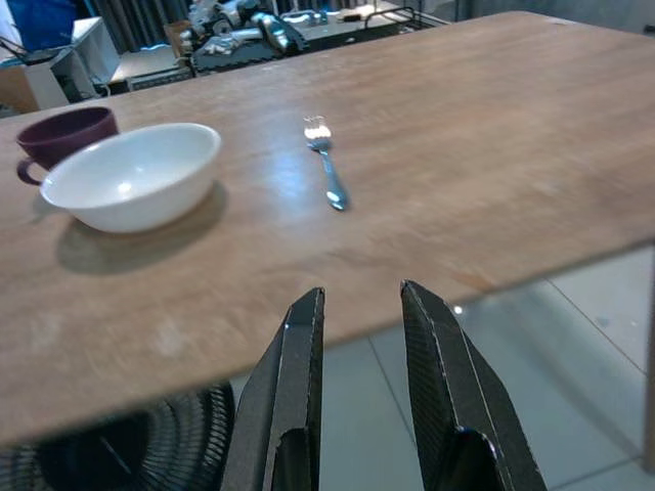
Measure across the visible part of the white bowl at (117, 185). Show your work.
True size ≈ 12.7 cm
Endpoints: (51, 203), (212, 161)
Size in pixels = √((212 − 51)² + (203 − 161)²) = 166 px
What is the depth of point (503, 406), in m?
0.07
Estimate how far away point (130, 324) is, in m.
0.26
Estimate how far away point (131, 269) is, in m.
0.31
